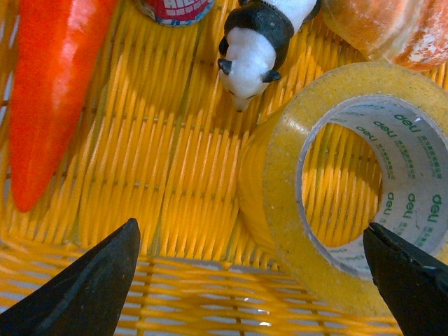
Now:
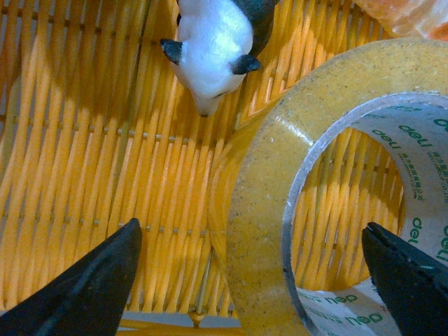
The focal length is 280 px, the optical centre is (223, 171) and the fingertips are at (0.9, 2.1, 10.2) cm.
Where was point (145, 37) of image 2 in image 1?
[197, 58]
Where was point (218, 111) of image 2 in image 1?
[245, 111]
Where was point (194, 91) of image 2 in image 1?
[236, 93]
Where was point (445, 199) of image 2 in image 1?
[408, 175]
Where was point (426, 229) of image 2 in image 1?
[397, 199]
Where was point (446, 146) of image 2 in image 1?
[405, 135]
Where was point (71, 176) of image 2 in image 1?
[140, 153]
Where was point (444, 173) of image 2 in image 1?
[406, 156]
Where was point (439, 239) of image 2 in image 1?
[404, 204]
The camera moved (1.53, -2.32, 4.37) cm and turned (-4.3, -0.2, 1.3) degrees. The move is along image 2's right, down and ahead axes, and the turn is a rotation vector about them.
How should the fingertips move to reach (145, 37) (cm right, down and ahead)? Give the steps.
In image 1: (197, 58)
Lens distortion: small
Corrected for the turn = (197, 58) rotated by (4.3, 0.2, -1.3) degrees = (194, 33)
Disparity in x = 194 - 145 = 49 px
Pixels from centre = 194 - 223 = -29 px
Depth = (focal length * move right - pixels from centre * move ahead) / disparity = (280 * 1.53 - (-29) * 4.37) / 49 = (428.4 - (-126.73)) / 49 = 555.13 / 49 = 11.3 cm
Right of the camera = (x - centre x) * depth / focal length = (145 - 223) * 11.3 / 280 = -3.1 cm
Down from the camera = (y - centre y) * depth / focal length = (37 - 171) * 11.3 / 280 = -5.4 cm
Offset = (right, down, depth) - fingertips = (-3.1, -5.4, 11.3) - (0.9, 2.1, 10.2) = (-4.0, -7.5, 1.1) cm
If I closed now, would that point be between the fingertips? no
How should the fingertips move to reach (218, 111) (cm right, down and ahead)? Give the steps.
In image 1: (245, 111)
Lens distortion: small
Corrected for the turn = (245, 111) rotated by (4.3, 0.2, -1.3) degrees = (245, 88)
Disparity in x = 245 - 218 = 27 px
Pixels from centre = 245 - 223 = 22 px
Depth = (focal length * move right - pixels from centre * move ahead) / disparity = (280 * 1.53 - 22 * 4.37) / 27 = (428.4 - 96.14) / 27 = 332.26 / 27 = 12.3 cm
Right of the camera = (x - centre x) * depth / focal length = (218 - 223) * 12.3 / 280 = -0.2 cm
Down from the camera = (y - centre y) * depth / focal length = (111 - 171) * 12.3 / 280 = -2.6 cm
Offset = (right, down, depth) - fingertips = (-0.2, -2.6, 12.3) - (0.9, 2.1, 10.2) = (-1.1, -4.7, 2.1) cm
If I closed now, would that point be between the fingertips? no
